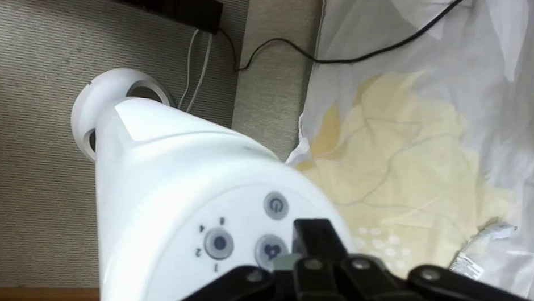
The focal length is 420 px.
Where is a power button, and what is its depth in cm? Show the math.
Pixel: (274, 201)
Edge pixels: (266, 196), (286, 216)
Span in pixels = √((286 − 266)² + (216 − 196)²) = 28 px
Physical span ≈ 1.2 cm
Distance from the camera = focal length × physical span / span in pixels = 420 × 1.2 / 28 = 18.0 cm
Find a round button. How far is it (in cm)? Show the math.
Pixel: (219, 240)
Edge pixels: (218, 227), (218, 259)
Span in pixels = 259 − 227 = 32 px
Physical span ≈ 1.2 cm
Distance from the camera = focal length × physical span / span in pixels = 420 × 1.2 / 32 = 15.8 cm
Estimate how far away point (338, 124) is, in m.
0.607
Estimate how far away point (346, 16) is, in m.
0.608
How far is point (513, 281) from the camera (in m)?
0.618
